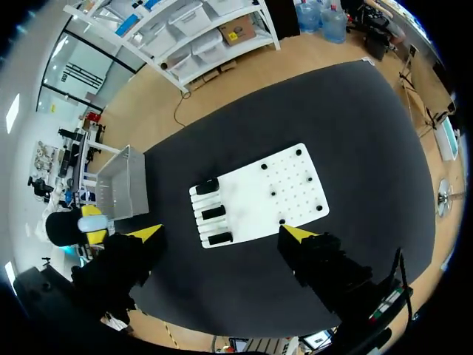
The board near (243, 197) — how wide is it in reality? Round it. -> 0.16 m.
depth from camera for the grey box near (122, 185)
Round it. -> 0.57 m.
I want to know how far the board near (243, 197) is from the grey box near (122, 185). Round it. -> 0.54 m.
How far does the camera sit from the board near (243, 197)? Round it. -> 0.33 m.
